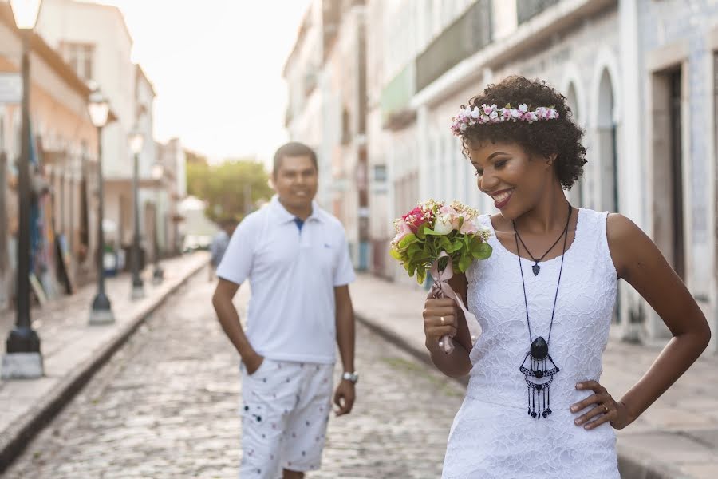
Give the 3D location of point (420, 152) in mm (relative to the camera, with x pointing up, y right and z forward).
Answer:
(2191, 1531, 32781)

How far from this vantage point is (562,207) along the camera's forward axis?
338cm

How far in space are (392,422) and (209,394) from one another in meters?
2.48

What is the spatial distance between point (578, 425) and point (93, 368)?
11.6 m

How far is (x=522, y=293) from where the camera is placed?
10.5ft

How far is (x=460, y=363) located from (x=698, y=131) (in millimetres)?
10792

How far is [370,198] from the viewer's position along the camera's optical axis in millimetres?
43781

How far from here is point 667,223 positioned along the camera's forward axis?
15.0 meters

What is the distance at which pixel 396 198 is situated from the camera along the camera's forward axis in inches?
1481

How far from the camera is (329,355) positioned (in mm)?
5762

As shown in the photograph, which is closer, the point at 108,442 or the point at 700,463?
the point at 700,463

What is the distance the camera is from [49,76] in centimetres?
2948

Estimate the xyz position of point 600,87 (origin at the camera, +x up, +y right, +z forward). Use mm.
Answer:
(1991, 3162, 17125)

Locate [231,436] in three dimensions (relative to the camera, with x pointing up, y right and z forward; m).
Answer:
(-1.43, -0.92, 9.48)

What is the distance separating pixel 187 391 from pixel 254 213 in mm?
6795

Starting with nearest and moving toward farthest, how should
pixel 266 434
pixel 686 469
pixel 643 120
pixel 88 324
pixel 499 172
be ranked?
pixel 499 172 < pixel 266 434 < pixel 686 469 < pixel 643 120 < pixel 88 324

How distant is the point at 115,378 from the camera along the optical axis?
13.6 metres

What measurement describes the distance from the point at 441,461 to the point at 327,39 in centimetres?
5249

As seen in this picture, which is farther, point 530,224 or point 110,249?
point 110,249

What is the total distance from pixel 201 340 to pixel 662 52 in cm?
759

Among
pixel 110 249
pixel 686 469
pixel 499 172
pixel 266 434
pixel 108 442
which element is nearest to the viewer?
pixel 499 172

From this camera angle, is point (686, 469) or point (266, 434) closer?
point (266, 434)

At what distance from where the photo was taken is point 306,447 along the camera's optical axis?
5656 millimetres
